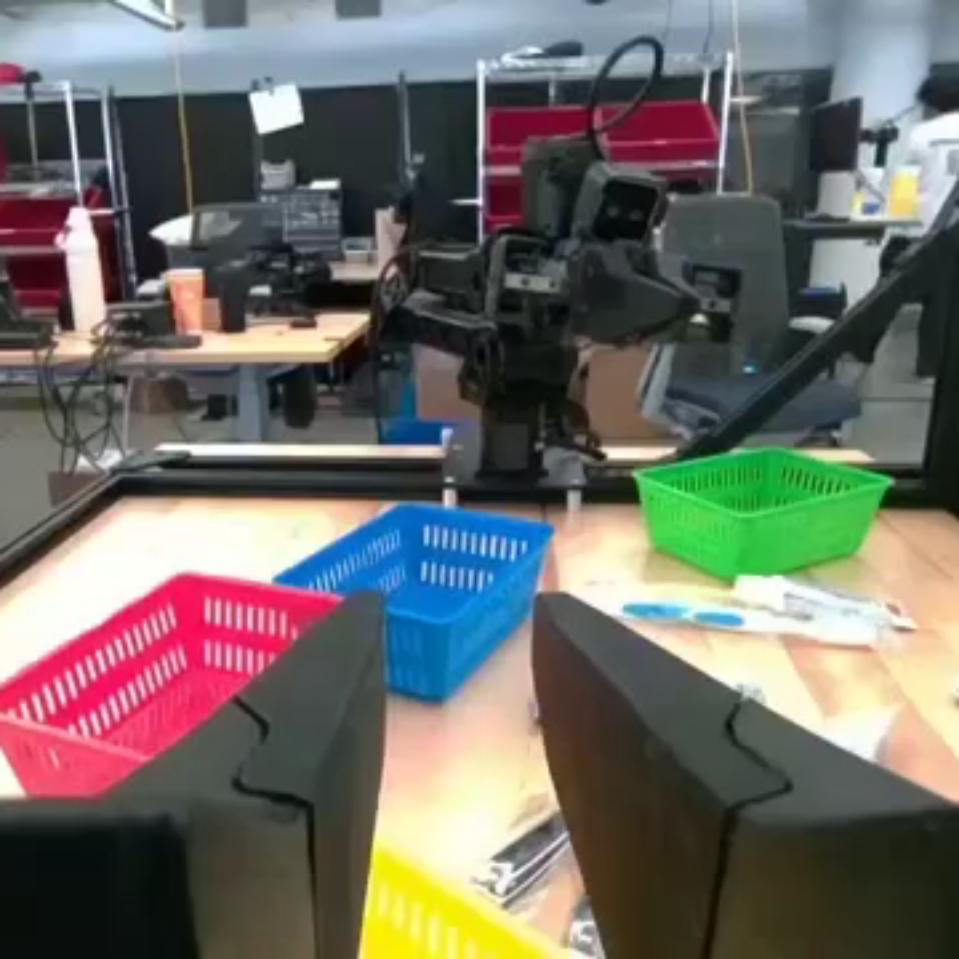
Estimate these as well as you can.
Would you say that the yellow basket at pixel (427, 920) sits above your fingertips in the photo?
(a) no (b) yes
(a) no
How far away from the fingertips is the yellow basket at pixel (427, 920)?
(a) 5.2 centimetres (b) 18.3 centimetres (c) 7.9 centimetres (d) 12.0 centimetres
(b) 18.3 centimetres
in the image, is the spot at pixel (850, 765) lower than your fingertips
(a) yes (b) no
(a) yes
